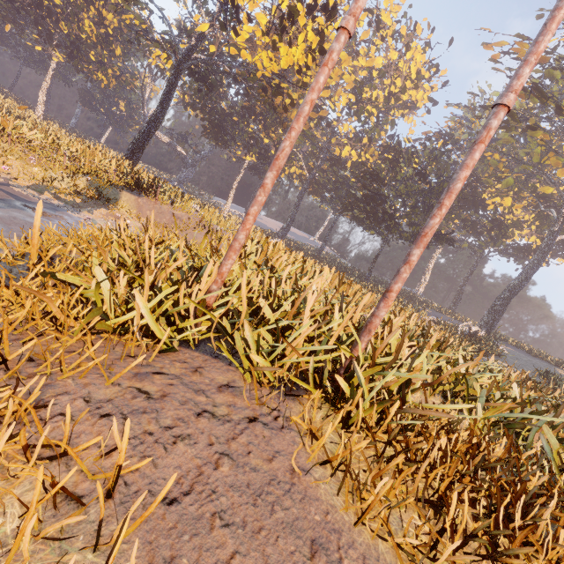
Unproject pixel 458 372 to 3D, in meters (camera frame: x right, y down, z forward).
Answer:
(3.67, 1.88, 5.86)

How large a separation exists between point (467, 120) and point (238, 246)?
3920cm

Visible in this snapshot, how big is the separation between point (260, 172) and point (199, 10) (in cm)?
3417

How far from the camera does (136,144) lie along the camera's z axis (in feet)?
77.6

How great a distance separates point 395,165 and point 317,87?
1447 inches

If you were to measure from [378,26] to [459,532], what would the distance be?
4845 cm

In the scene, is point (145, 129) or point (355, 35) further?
point (355, 35)

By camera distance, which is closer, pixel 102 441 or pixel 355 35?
pixel 102 441

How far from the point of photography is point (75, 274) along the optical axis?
4266mm

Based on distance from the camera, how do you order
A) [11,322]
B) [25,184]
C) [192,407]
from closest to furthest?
[192,407]
[11,322]
[25,184]

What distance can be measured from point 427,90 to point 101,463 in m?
50.7

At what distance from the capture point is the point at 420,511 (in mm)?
2186

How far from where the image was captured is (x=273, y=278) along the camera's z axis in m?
5.07

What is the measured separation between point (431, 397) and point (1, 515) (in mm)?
5365

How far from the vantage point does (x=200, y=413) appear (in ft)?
8.43

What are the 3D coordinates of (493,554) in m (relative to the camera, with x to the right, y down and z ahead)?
(1.42, 1.83, 1.89)

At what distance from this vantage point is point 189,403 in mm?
2650

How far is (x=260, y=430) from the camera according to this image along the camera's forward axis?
2.60 m

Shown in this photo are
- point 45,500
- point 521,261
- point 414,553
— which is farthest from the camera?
point 521,261

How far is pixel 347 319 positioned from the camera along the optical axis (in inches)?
143

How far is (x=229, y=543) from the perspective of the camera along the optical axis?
63.1 inches

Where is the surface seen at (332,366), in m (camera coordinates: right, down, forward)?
(0.69, 1.14, 3.82)

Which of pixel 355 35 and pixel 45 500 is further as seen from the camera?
pixel 355 35
